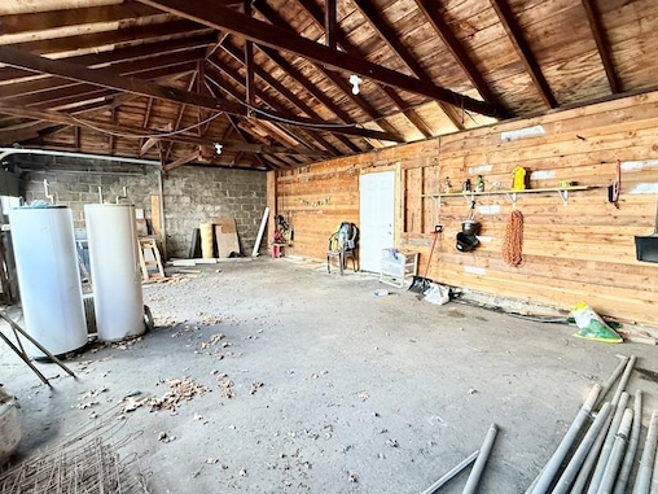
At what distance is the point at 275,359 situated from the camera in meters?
3.11

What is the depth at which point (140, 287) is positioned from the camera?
3.68 metres

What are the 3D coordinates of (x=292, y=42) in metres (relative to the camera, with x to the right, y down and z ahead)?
(-0.33, -1.83, 2.80)

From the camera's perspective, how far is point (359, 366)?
2.97 metres

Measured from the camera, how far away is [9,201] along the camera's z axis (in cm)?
569

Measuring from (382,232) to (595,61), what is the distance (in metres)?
4.16

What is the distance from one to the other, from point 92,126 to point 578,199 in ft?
24.8

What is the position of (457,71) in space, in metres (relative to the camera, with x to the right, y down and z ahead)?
(1.69, -2.30, 4.13)

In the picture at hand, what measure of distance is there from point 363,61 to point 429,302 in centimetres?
359

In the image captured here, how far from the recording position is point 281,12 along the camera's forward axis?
4073 millimetres

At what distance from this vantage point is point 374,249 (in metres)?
7.01

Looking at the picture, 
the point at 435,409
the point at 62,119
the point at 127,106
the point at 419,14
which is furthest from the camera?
the point at 127,106

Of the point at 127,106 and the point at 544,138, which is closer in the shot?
the point at 544,138

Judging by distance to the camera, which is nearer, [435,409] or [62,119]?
[435,409]

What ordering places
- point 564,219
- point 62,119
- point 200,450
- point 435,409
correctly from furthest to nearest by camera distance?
point 62,119 > point 564,219 > point 435,409 > point 200,450

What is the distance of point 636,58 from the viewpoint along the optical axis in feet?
10.7

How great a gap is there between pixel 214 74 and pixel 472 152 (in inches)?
196

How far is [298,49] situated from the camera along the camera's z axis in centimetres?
286

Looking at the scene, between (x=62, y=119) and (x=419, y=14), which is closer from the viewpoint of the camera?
(x=419, y=14)

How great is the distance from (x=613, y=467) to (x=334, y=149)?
23.4 feet

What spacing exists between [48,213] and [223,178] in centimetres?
713

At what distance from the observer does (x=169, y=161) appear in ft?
28.9

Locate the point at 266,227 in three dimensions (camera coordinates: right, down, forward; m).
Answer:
(-2.10, -0.66, 10.53)
